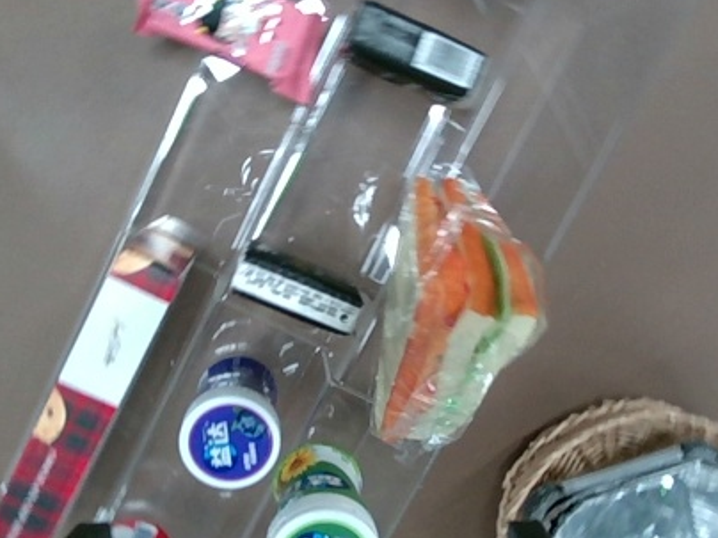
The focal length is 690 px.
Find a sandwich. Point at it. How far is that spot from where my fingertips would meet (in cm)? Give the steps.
Where the fingertips would meet: at (316, 529), depth ≈ 15.5 cm
Sandwich: at (457, 311), depth ≈ 28.9 cm
Forward = object depth - fingertip depth = 28.9 - 15.5 = 13.4 cm
Right of the fingertips ≈ 5.1 cm
Down from the fingertips ≈ -4.6 cm
Distance = √(forward² + right² + down²) = √(13.4² + 5.1² + (-4.6)²) = 15.1 cm
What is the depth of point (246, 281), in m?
0.38
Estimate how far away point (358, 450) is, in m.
0.56
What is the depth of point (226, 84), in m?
0.50
